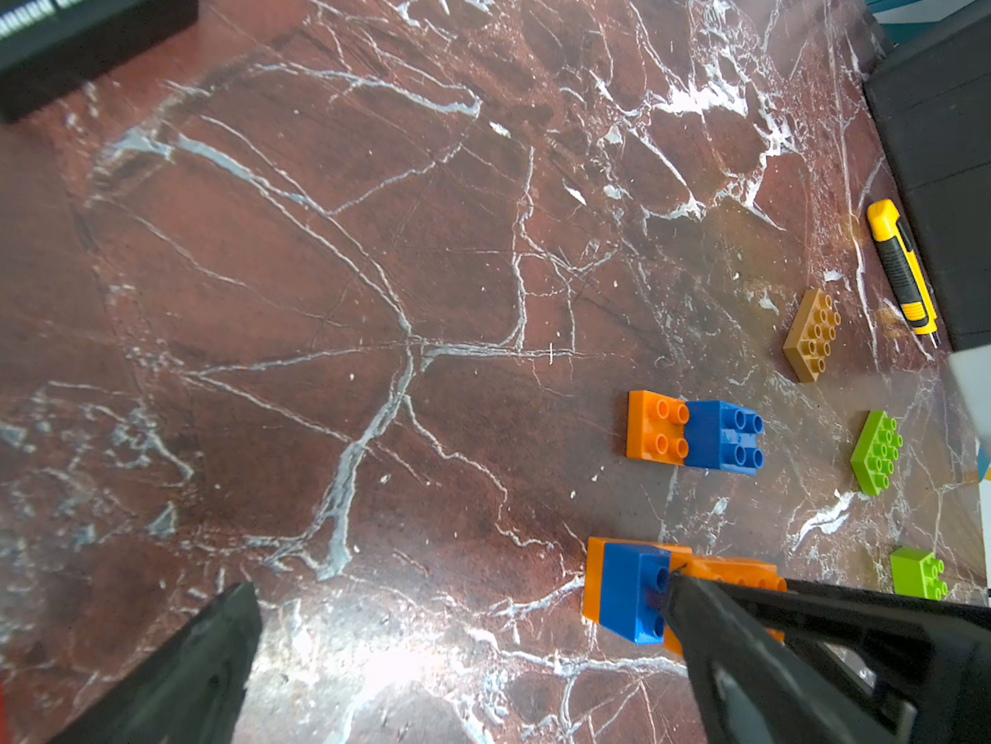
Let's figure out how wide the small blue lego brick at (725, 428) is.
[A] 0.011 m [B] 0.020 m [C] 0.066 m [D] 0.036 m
[D] 0.036 m
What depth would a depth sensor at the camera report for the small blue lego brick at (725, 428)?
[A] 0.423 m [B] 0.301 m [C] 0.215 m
[C] 0.215 m
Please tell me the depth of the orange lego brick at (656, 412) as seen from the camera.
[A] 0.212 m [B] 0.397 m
[A] 0.212 m
